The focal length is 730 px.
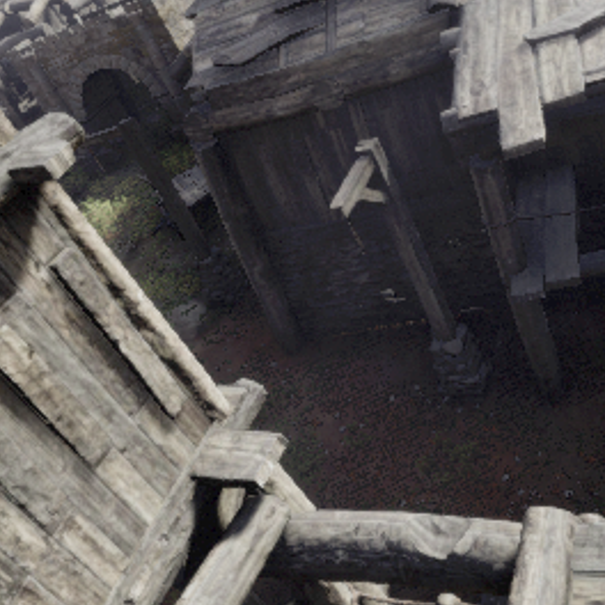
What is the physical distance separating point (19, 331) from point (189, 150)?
70.8 feet

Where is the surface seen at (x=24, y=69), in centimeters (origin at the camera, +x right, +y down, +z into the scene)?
(-962, -827, 2583)

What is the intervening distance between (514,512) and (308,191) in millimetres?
6198

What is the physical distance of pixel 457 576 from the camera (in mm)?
5555

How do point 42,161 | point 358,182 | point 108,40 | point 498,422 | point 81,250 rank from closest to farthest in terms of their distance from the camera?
point 42,161, point 81,250, point 358,182, point 498,422, point 108,40

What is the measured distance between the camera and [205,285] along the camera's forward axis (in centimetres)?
1738

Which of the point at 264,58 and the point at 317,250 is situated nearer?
the point at 264,58

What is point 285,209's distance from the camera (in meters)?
13.3

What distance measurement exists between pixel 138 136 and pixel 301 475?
25.4 ft

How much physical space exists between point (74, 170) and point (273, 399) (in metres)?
17.4

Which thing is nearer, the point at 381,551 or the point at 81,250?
the point at 81,250

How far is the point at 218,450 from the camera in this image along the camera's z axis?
6178mm

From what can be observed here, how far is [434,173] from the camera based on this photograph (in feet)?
39.2

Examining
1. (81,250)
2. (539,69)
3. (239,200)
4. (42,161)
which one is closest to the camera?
(42,161)

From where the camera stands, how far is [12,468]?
483 centimetres

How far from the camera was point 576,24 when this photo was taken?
833cm

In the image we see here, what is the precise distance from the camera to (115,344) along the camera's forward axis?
557 cm

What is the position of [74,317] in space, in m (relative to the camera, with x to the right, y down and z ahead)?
(-1.56, 0.06, 5.33)

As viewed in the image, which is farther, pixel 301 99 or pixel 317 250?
pixel 317 250

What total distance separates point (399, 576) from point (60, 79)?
78.9 ft

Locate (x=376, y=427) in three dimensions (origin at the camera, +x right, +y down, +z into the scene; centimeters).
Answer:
(130, 202, 1260)

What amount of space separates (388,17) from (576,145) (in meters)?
3.53

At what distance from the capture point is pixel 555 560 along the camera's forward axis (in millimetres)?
4700
